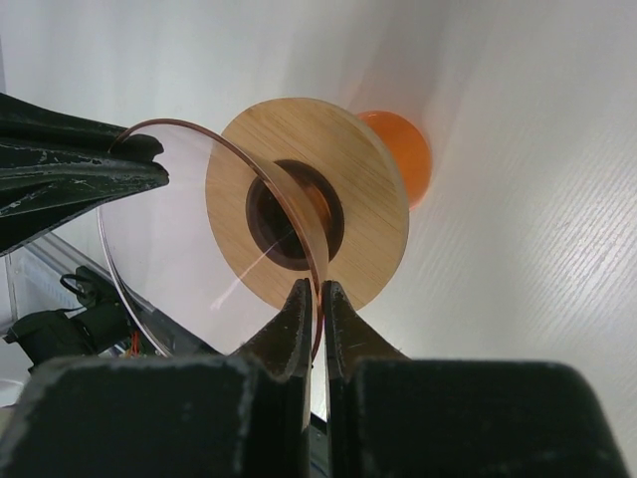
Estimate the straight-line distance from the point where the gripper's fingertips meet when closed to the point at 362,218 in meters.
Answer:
0.054

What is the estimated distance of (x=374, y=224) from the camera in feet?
0.621

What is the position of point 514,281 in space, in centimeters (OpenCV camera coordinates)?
(14.8, 3.0, 29.9)

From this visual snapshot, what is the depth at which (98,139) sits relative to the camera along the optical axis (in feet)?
0.466

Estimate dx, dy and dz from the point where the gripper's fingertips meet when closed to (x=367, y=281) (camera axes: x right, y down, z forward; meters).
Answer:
(0.024, 0.003, 0.051)

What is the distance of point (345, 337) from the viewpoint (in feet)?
0.288

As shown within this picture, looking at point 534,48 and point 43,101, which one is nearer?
point 534,48

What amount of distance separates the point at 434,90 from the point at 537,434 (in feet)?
0.955

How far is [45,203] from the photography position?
145mm

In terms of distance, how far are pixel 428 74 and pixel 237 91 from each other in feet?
0.581

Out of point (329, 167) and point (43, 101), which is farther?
point (43, 101)

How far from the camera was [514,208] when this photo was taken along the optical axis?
284 mm

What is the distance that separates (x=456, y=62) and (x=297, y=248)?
182 millimetres

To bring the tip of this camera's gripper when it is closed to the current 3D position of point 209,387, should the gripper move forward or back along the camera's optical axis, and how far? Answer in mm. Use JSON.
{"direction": "back", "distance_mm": 117}

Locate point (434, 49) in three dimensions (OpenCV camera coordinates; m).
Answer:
(0.079, -0.137, 0.275)

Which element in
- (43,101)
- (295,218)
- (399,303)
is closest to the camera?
(295,218)

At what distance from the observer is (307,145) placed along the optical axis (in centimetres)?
18.9

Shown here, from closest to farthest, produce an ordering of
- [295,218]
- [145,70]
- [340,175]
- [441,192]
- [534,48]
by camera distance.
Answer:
[295,218], [340,175], [534,48], [441,192], [145,70]

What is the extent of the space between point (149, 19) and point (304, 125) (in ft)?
1.001

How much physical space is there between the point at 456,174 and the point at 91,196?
242mm

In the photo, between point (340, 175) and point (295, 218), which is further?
point (340, 175)

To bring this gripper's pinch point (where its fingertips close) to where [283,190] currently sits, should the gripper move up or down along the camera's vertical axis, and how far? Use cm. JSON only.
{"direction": "up", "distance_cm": 3.8}

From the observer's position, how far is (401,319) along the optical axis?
0.356m

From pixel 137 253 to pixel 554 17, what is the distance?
0.278 meters

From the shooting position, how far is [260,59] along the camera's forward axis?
1.119 feet

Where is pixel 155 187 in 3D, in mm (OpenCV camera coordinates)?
(-72, -24, 168)

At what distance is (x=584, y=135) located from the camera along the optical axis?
250 millimetres
